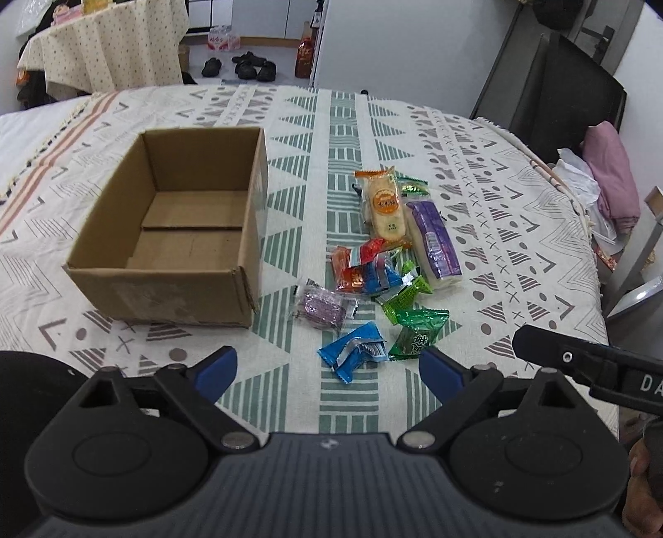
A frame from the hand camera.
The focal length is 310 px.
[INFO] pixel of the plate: No plate in view
[INFO] black chair pixel: (551, 83)
[INFO] orange cracker pack pixel: (383, 205)
[INFO] pixel of the blue packet: (352, 350)
[INFO] the surface at (363, 35) depth from viewpoint: 121.4 cm
[INFO] straight-line distance the surface at (166, 253) to the surface at (489, 36): 177.3 cm
[INFO] the dark green packet located at (419, 334) / the surface at (257, 512) distance: 24.2 cm
